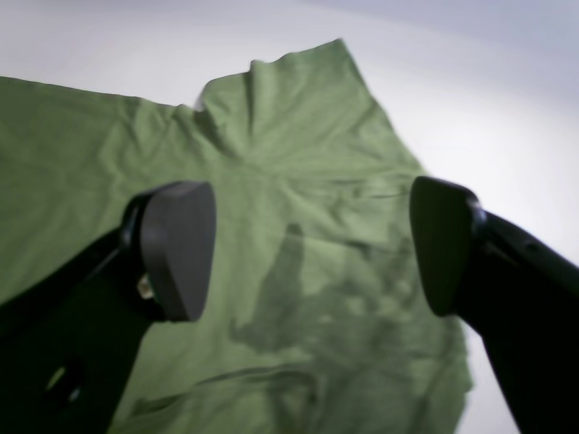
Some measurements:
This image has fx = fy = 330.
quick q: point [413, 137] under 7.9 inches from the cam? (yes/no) no
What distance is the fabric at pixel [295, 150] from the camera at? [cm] Depth: 33.6 centimeters.
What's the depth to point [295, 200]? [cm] Estimated at 31.7 centimeters.
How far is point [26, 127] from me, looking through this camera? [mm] The depth is 339 millimeters.
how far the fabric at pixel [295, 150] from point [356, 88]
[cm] 10.6 centimeters
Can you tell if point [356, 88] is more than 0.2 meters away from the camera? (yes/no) yes
